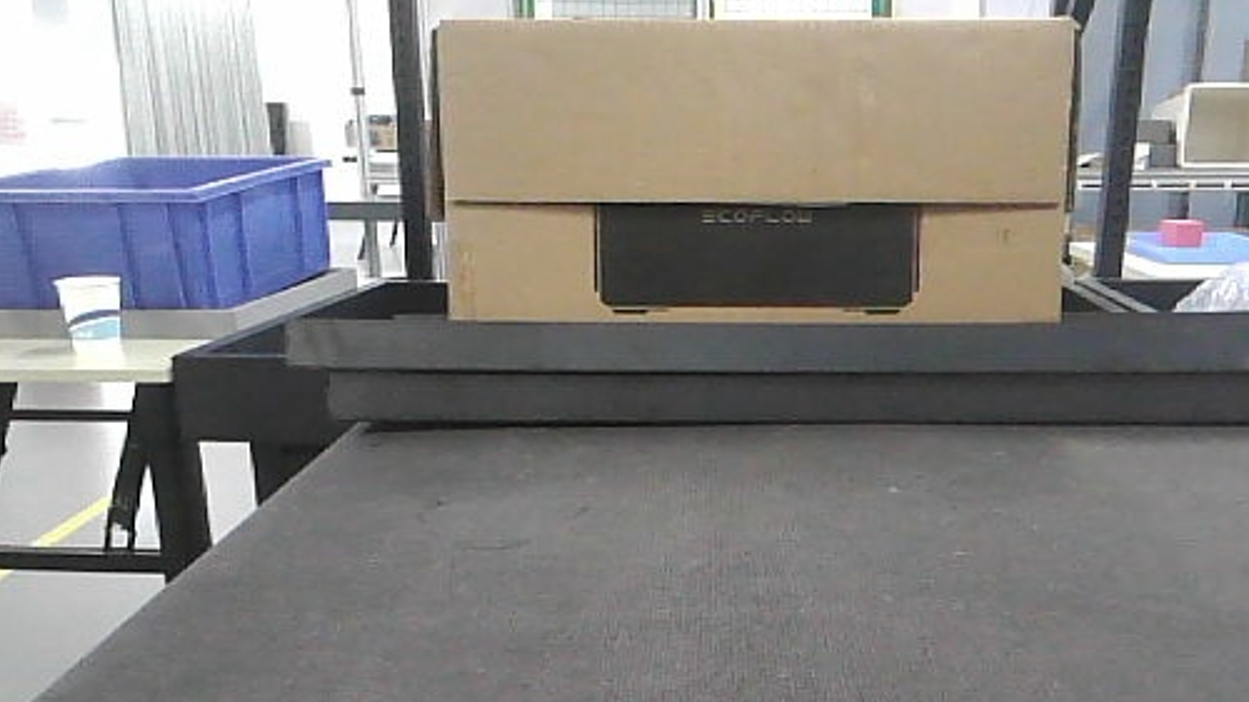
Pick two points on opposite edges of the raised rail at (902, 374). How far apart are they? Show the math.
Real size: about 7.3 cm
Edges: (902, 325), (903, 422)
Apparent size = sqrt((903 - 902)^2 + (422 - 325)^2) = 97 px
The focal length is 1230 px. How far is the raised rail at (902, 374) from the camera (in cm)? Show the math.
Distance = focal length * real size / apparent size = 1230 * 7.3 / 97 = 92.6 cm
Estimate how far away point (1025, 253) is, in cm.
92.1
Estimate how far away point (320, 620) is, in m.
0.59
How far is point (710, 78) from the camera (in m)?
0.89
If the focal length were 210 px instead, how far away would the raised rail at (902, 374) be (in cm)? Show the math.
Distance = focal length * real size / apparent size = 210 * 7.3 / 97 = 15.8 cm
